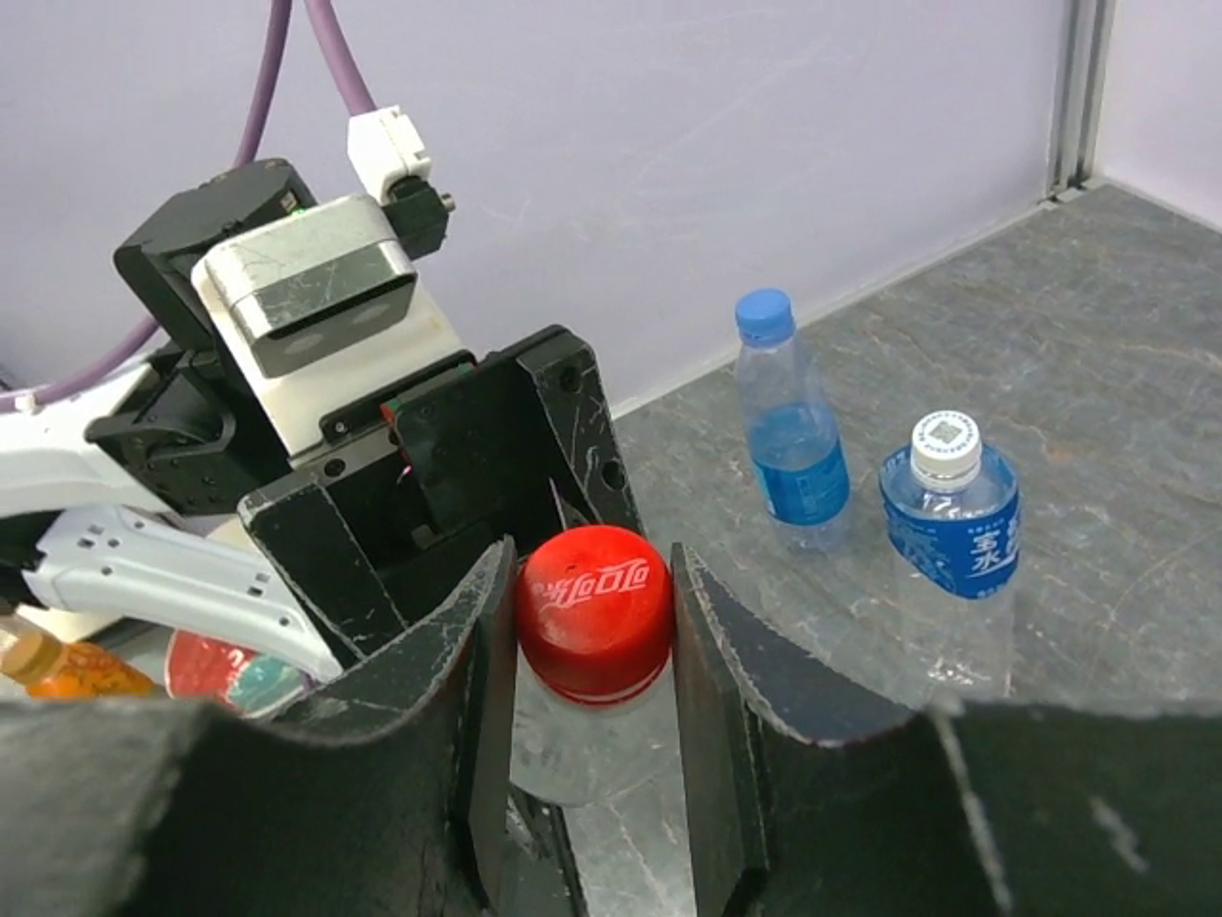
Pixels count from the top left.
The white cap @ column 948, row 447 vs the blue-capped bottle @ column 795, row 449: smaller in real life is the white cap.
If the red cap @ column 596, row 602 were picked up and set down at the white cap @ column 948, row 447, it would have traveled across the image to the right.
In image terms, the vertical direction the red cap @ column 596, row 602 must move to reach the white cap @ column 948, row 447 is up.
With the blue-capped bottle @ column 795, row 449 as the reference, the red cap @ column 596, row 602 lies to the left in the picture.
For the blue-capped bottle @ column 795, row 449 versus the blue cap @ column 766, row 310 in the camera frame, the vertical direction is down.
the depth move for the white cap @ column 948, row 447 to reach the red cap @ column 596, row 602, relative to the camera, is closer
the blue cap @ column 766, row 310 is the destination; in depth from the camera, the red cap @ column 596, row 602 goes farther
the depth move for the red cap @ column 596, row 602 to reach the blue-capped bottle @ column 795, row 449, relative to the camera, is farther
